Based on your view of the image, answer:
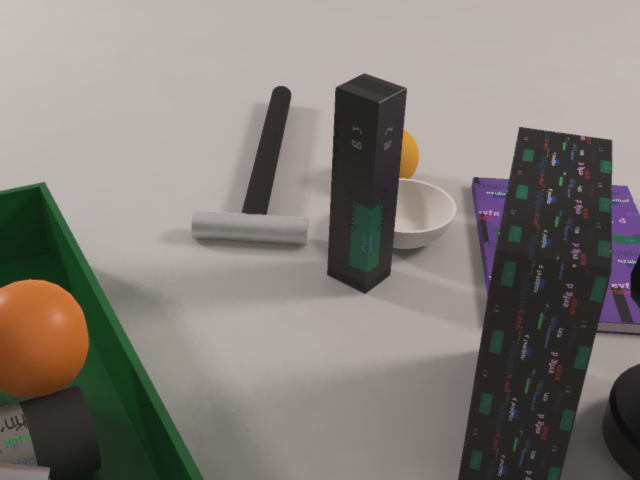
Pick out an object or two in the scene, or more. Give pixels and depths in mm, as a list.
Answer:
- box (365, 180): 786 mm

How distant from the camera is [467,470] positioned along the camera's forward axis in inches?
25.03

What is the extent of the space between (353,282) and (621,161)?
405 millimetres

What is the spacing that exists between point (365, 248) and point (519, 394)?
10.28 inches

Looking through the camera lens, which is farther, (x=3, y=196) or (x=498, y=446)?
(x=3, y=196)

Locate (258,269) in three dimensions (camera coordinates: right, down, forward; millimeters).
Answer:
(-57, 27, 872)

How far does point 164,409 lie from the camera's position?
60.9 cm

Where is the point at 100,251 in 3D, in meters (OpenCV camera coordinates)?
(-0.207, 0.011, 0.889)

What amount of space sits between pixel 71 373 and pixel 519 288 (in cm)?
29.8

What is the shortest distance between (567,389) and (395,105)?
287mm

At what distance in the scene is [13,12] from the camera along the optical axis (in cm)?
140.2

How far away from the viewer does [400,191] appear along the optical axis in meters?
0.951

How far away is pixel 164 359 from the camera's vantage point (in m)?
0.763

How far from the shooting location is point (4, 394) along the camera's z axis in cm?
71.9

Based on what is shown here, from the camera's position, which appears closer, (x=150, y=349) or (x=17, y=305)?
(x=17, y=305)

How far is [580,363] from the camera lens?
0.565 metres

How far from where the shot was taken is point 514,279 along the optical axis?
21.48 inches
